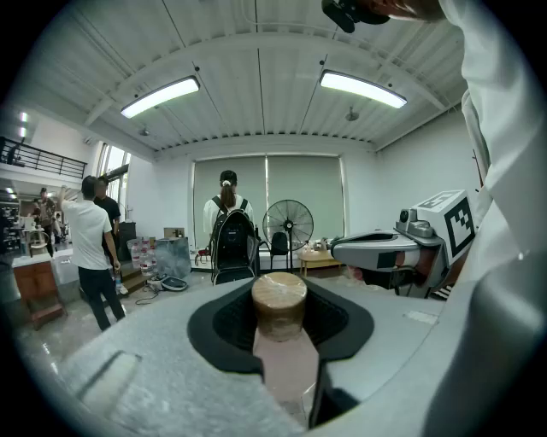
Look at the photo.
* **the point at (x=250, y=251) camera depth:** 0.99 m
* **distance the point at (x=169, y=151) to the point at (x=384, y=276):** 3.83 m
* **the point at (x=303, y=122) / the point at (x=324, y=258) distance:** 2.53 m
* **far object the point at (x=322, y=251) vs the point at (x=198, y=117):** the point at (x=322, y=251)
* **straight-line distance the point at (x=250, y=251) to the point at (x=198, y=117):** 2.33 m
* **the point at (x=384, y=276) camera range:** 0.13 m
